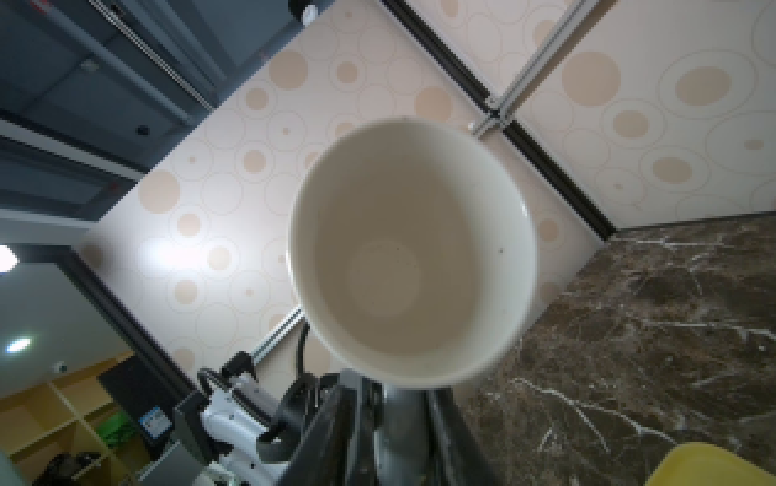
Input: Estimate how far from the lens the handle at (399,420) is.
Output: 8.3 centimetres
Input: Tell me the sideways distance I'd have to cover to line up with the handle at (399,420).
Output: 0.5 centimetres right
